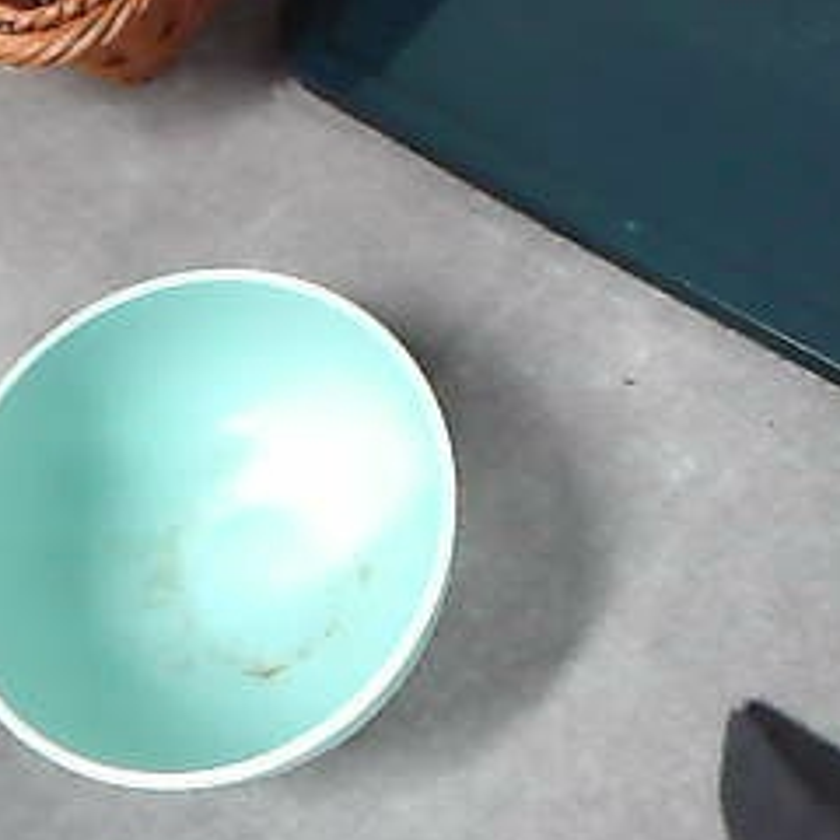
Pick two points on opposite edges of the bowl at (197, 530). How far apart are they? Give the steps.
Actual size ≈ 11.9 cm
Edges: (196, 271), (196, 789)
Size in pixels = 789 - 271 = 518 px
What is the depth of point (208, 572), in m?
0.400
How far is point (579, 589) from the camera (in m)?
0.370
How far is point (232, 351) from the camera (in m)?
0.386
